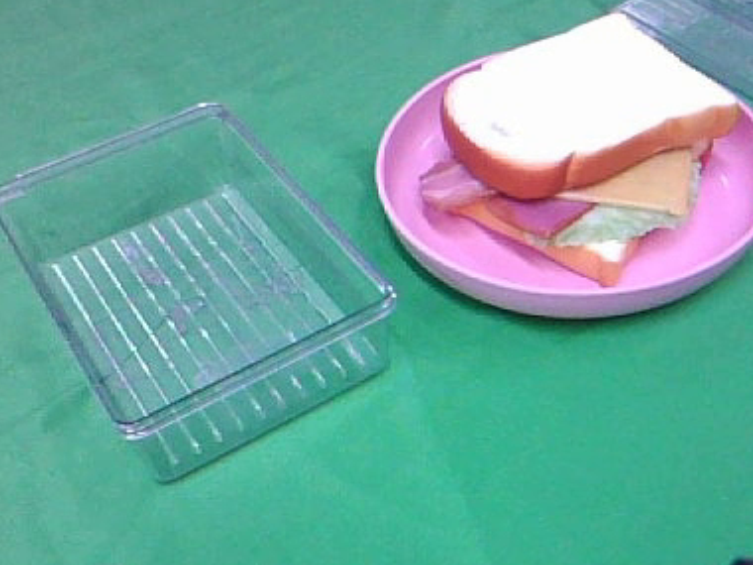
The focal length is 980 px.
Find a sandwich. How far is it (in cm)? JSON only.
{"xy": [579, 133], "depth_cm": 49.1}
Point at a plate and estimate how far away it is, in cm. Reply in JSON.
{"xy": [474, 260], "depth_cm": 51.0}
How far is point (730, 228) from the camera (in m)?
0.501
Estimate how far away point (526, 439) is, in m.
0.439
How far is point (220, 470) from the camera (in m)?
0.438
